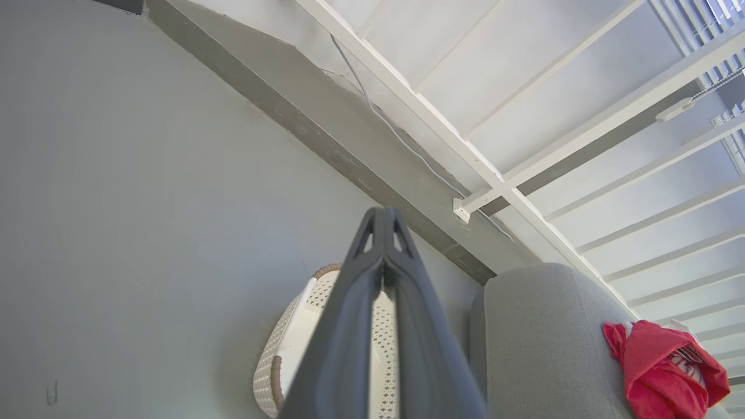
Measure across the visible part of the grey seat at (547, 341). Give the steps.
Physical span ≈ 27.9 cm
Opposite edges: (470, 341), (605, 341)
Apparent span = 605 - 470 = 135 px
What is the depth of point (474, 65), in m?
0.899
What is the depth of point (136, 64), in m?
0.568
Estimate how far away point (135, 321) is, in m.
0.372
